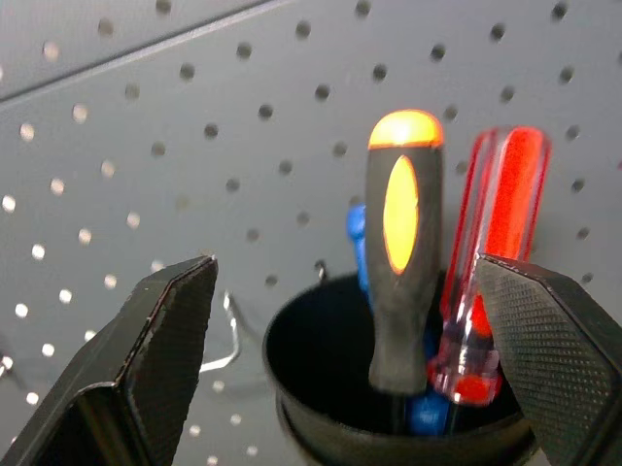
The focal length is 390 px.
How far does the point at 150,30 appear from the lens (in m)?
0.17

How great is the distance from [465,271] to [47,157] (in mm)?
206

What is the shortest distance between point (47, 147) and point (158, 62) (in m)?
0.07

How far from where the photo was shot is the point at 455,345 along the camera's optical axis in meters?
0.13

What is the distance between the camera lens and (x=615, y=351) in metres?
0.06

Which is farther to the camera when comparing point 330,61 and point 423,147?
point 330,61

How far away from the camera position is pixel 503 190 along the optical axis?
123mm

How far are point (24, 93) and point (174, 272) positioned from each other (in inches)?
6.51

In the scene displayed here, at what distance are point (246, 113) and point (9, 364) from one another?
8.59 inches

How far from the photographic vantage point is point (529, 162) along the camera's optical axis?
119mm

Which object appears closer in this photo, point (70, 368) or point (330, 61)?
point (70, 368)

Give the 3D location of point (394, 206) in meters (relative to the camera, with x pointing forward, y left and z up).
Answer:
(0.125, -0.028, 0.009)

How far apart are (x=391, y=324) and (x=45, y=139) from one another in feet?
0.62

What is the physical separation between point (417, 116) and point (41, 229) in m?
0.20

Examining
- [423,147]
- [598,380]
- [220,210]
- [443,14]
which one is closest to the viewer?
[598,380]

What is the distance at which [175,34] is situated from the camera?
0.576ft

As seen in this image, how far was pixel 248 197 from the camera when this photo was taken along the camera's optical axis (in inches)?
8.02

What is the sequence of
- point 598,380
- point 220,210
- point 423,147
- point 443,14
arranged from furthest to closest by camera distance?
point 220,210
point 443,14
point 423,147
point 598,380

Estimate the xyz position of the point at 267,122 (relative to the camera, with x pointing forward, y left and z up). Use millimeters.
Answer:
(191, 21, 56)

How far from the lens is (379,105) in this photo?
0.617 feet

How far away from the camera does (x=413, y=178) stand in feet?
0.40

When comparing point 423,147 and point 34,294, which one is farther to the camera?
point 34,294

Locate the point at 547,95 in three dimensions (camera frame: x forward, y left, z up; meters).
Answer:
(0.185, -0.118, 0.069)
